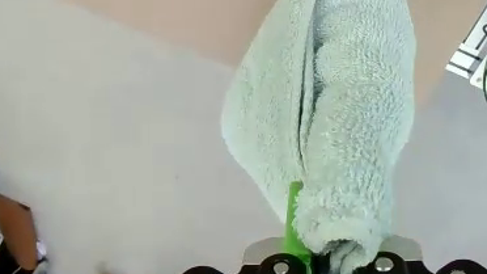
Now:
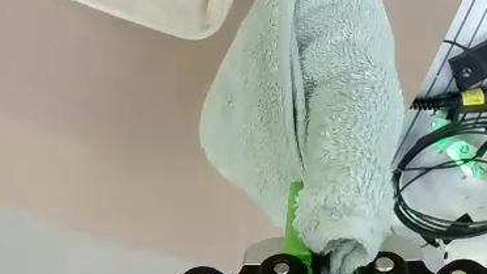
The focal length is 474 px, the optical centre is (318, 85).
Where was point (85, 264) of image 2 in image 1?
[159, 137]
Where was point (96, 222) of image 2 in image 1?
[188, 32]
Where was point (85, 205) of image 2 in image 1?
[180, 12]
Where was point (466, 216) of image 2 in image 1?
out of view
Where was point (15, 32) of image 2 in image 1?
out of view
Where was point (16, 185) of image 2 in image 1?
out of view
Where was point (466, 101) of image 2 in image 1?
out of view
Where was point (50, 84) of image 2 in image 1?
out of view
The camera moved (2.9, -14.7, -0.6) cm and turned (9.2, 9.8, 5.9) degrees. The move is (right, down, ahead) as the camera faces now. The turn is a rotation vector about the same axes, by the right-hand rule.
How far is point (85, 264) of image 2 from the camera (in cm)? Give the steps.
In image 1: (159, 137)
Lens distortion: too large to triangulate
Depth ≈ 168.8 cm
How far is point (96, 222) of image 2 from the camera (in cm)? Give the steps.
In image 1: (188, 32)
Lens distortion: too large to triangulate
Depth ≈ 62.0 cm
